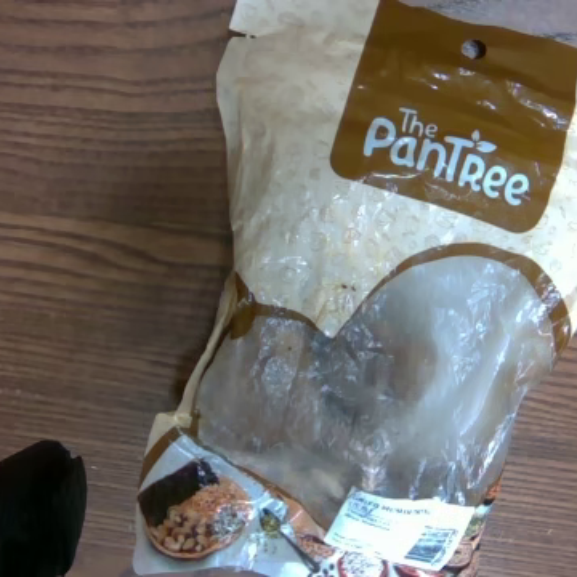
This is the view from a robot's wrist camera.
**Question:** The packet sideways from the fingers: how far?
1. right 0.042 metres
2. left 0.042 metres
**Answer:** 1.

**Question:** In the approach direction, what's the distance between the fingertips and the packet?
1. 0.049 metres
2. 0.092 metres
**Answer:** 2.

